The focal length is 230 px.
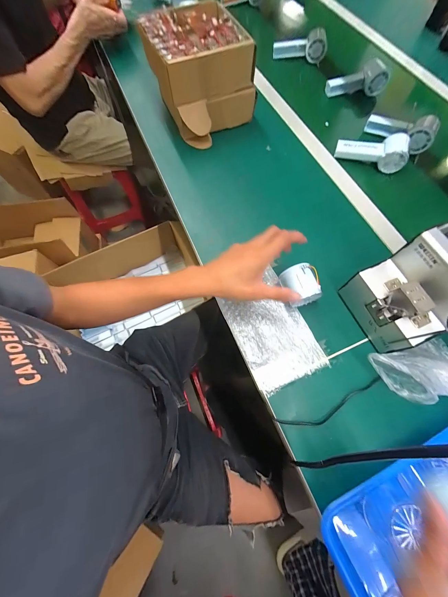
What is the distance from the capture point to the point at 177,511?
469mm

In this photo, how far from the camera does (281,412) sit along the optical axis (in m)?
0.357

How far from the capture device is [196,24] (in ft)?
1.572

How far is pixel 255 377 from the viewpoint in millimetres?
374

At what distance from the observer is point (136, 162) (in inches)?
41.08

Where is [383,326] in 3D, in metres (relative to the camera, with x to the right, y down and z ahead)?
(0.242, 0.043, 0.356)

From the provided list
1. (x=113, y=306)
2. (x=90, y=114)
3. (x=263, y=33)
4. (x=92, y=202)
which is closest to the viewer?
(x=113, y=306)

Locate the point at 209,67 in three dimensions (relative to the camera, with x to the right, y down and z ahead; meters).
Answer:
(-0.028, -0.456, 0.464)

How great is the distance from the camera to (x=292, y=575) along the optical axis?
75.3 centimetres

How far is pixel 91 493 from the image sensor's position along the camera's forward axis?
226 mm

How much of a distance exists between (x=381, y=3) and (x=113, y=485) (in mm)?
1707

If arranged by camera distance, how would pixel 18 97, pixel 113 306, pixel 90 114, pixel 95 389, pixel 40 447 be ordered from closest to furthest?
pixel 40 447 → pixel 95 389 → pixel 113 306 → pixel 18 97 → pixel 90 114

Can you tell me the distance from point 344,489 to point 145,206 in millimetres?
1425

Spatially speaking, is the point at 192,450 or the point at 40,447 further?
the point at 192,450

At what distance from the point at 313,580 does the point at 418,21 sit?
2.095 meters

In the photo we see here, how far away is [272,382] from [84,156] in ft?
3.444

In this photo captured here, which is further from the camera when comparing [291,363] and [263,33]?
[263,33]

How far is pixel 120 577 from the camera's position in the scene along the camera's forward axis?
55.5 cm

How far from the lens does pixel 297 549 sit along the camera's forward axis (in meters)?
0.808

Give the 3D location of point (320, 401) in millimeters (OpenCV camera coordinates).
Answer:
(147, 157, 358)

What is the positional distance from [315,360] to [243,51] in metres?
0.600

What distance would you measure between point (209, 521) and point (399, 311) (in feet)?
1.798

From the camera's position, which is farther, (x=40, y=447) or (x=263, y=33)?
(x=263, y=33)
